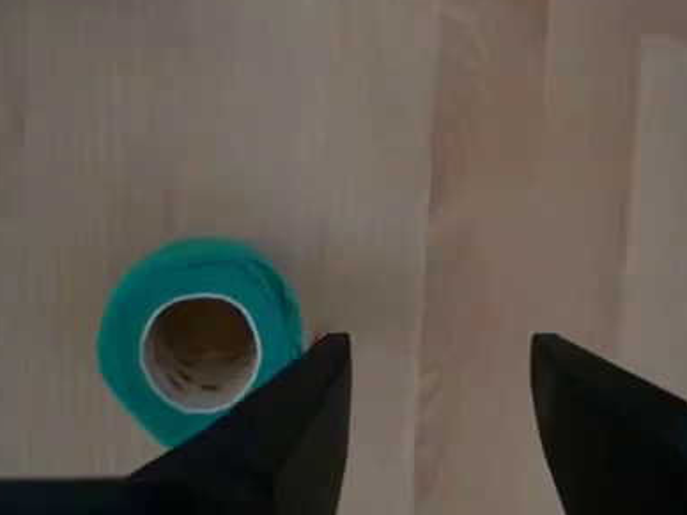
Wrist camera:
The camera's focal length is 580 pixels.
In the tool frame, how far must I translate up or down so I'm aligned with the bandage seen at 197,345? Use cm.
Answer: 3.0 cm down
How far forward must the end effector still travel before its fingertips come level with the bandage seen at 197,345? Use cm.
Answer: About 6.0 cm
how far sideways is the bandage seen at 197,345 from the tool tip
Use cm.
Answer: 7.0 cm to the left
